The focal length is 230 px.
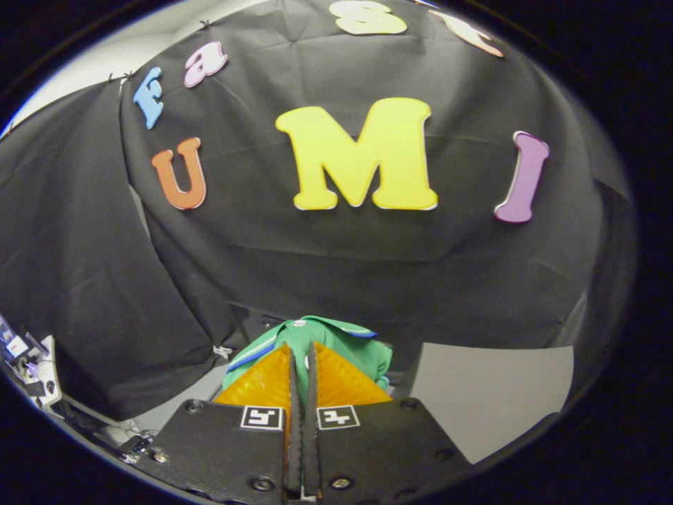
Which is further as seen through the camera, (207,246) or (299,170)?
(207,246)

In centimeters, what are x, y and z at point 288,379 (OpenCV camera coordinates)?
(-2.0, 6.8, 8.8)

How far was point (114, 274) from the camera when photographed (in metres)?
0.651

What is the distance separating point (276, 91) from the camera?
40.4 cm

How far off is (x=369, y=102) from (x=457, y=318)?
0.791 meters

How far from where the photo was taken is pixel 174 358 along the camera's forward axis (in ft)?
3.183

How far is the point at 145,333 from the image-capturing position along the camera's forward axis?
2.667ft

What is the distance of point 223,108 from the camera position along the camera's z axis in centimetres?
45.2

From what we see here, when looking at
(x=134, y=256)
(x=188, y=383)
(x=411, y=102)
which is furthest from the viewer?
(x=188, y=383)

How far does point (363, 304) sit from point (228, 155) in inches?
27.75

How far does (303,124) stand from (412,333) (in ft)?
2.856

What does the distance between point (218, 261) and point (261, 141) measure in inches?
23.31

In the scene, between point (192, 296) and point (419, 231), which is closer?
point (419, 231)

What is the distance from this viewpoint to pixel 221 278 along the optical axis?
2.978 ft

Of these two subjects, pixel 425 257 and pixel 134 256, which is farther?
pixel 134 256

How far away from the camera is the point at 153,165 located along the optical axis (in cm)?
63.7

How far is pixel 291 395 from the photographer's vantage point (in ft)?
0.243

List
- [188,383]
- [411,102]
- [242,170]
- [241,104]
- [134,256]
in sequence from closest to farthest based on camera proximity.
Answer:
[411,102] < [241,104] < [242,170] < [134,256] < [188,383]

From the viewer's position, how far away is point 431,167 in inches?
17.69

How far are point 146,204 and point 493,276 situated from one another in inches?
54.83

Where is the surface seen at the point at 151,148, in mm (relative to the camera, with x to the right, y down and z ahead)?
(-737, -507, 583)

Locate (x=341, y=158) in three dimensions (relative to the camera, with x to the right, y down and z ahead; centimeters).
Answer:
(1.7, -25.2, 49.0)

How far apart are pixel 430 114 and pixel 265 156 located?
0.438m
